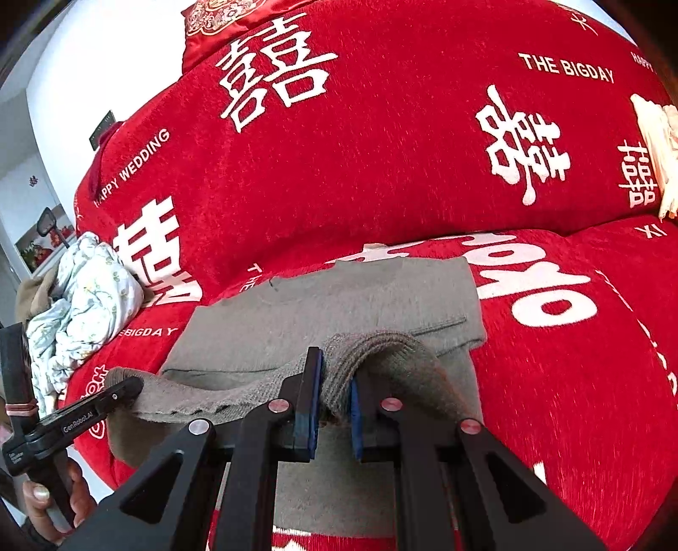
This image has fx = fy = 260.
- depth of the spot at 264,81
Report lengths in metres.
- 0.351 meters
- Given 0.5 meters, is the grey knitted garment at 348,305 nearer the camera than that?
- Yes
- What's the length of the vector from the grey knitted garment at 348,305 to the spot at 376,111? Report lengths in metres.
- 0.305 meters
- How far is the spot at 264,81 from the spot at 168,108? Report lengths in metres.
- 0.279 meters
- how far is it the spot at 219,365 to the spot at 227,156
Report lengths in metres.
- 0.383 meters
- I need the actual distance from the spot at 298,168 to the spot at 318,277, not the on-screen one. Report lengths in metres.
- 0.186 meters
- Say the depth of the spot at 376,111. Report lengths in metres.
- 0.337 meters
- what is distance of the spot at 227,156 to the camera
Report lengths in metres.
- 0.430 meters
